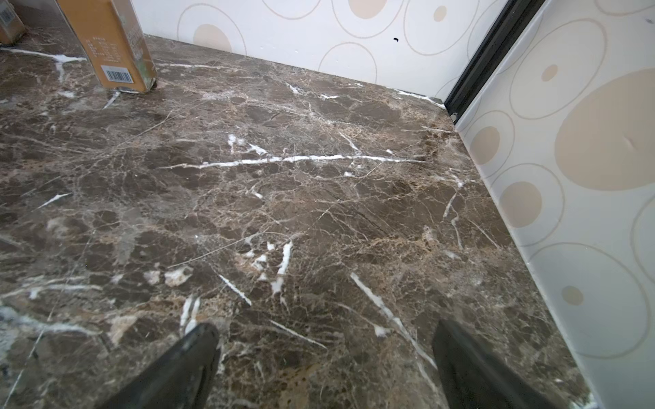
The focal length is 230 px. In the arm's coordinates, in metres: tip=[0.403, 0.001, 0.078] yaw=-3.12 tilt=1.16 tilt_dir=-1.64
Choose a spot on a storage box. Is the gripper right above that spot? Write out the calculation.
Storage box: at (103, 21)
Spot straight below the gripper: (305, 357)
Offset right in the picture ~ -0.197 m
Offset up in the picture ~ 0.211 m
Picture right, in the arm's axes = (cos(yaw), sin(yaw)) = (cos(-3.12), sin(-3.12)) = (-1.000, -0.022)
Picture up, in the arm's axes = (-sin(yaw), cos(yaw)) = (0.022, -1.000)
Move = offset right * picture right + offset up * picture up = -0.197 * (-1.000, -0.022) + 0.211 * (0.022, -1.000) = (0.202, -0.207) m
Goal = tip + move = (0.403, 0.001) + (0.202, -0.207) = (0.605, -0.206) m
Distance to move = sqrt(0.202**2 + (-0.207)**2) = 0.289 m
Lined up (within 0.02 m)? 0.289 >= 0.02, so no
